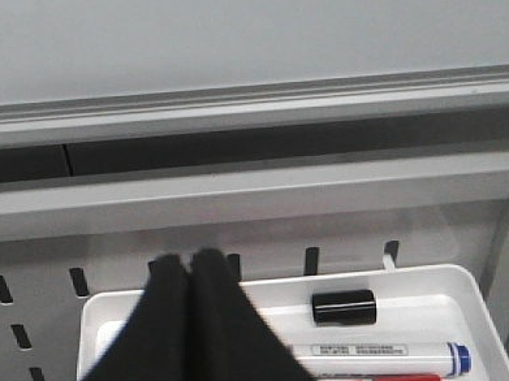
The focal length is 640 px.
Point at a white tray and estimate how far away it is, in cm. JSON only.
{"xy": [477, 303], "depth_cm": 36.2}
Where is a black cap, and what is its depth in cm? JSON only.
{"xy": [345, 308], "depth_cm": 36.2}
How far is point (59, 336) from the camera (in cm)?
40.0
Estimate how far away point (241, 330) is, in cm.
8.5
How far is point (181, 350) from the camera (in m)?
0.082
